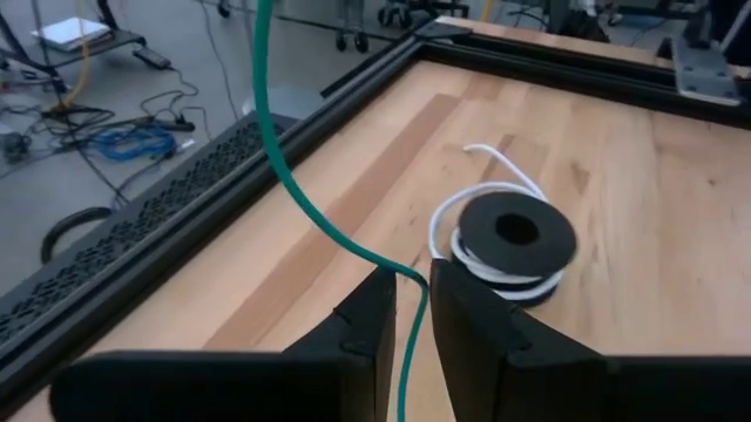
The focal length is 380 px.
From where the fingers are now, what move reaches the black frame rail at 351,87? Give all three directions. Use m. left by 0.038 / up by 0.046 / forward by 0.303
